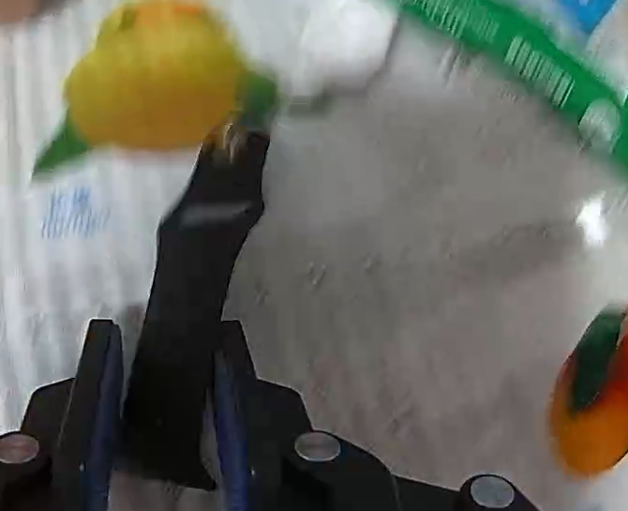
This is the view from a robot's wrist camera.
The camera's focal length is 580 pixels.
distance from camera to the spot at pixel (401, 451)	14 centimeters
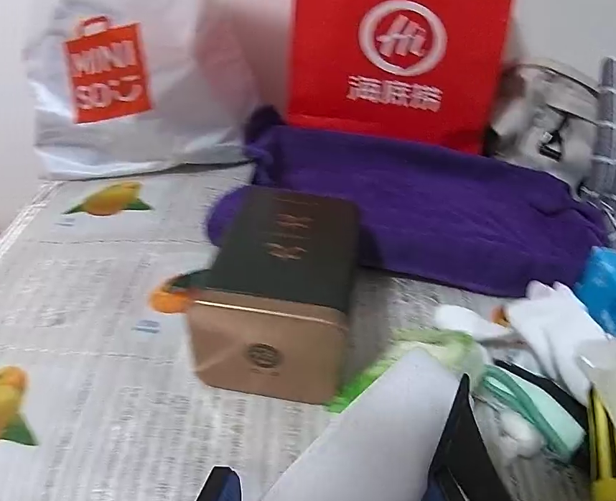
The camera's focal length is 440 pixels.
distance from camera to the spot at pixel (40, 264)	32 centimeters
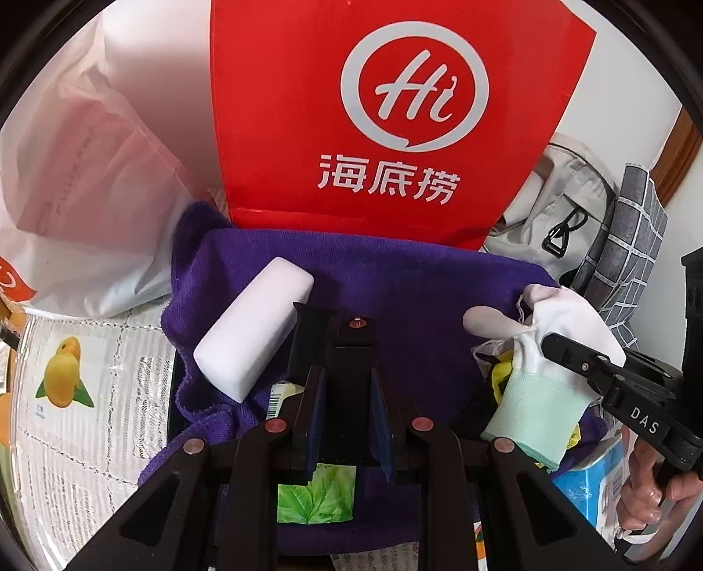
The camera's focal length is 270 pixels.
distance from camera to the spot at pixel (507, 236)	25 centimeters
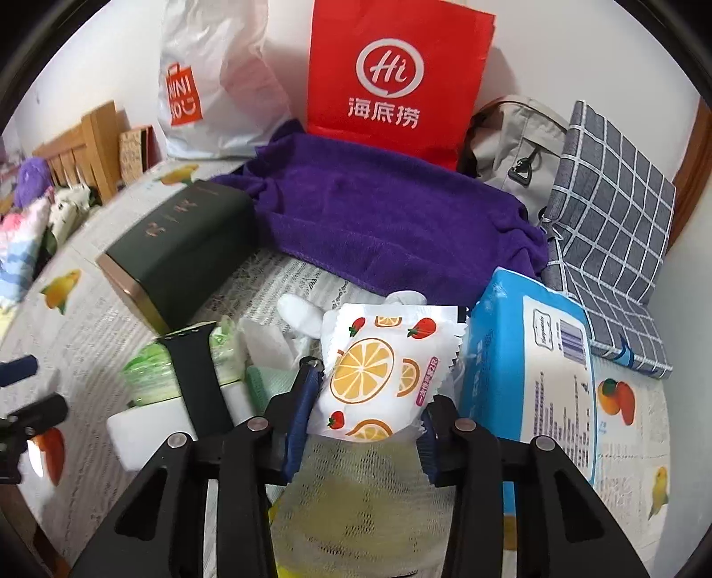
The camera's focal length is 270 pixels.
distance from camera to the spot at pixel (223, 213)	17 centimeters
